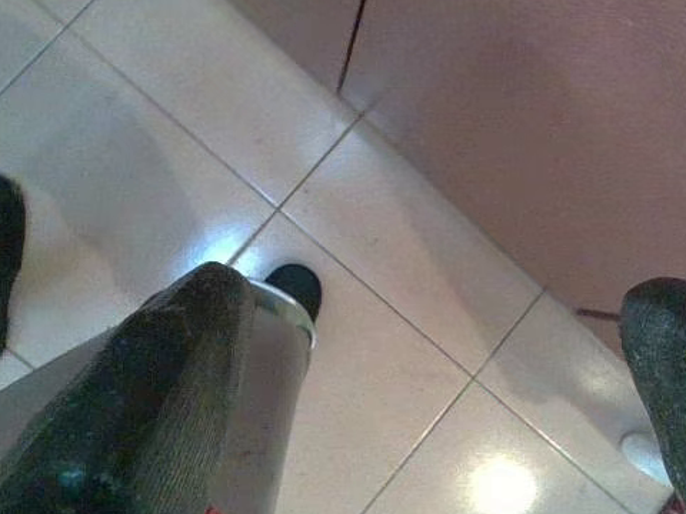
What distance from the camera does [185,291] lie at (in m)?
0.086

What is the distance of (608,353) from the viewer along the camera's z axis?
68.1 cm

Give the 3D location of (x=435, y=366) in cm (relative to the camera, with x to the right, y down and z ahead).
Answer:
(11.0, 13.0, 67.2)

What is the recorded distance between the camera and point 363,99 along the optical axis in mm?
567

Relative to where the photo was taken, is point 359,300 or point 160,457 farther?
point 359,300

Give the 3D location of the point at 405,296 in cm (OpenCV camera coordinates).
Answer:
(7.3, 4.6, 66.2)

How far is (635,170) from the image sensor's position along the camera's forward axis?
31.0 centimetres

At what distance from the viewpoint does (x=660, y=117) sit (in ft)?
0.854

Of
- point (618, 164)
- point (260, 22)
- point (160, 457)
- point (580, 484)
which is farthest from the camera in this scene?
point (580, 484)

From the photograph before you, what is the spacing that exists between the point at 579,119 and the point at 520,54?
0.049 meters

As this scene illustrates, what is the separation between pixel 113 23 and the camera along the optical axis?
646 millimetres

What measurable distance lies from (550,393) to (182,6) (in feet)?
2.035

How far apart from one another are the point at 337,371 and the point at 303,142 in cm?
26.7

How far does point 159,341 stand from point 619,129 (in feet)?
0.941

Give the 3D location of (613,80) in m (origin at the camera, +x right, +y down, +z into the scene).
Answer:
(0.129, -0.084, 0.263)

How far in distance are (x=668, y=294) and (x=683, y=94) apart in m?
0.194

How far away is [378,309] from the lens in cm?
66.2

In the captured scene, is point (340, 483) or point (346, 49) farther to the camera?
point (340, 483)

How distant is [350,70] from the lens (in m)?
0.520

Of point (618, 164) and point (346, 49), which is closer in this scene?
point (618, 164)

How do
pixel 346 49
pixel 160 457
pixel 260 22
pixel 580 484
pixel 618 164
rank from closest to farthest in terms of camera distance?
pixel 160 457, pixel 618 164, pixel 346 49, pixel 260 22, pixel 580 484

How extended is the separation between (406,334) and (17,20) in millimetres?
540

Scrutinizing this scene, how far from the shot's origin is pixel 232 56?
25.64 inches
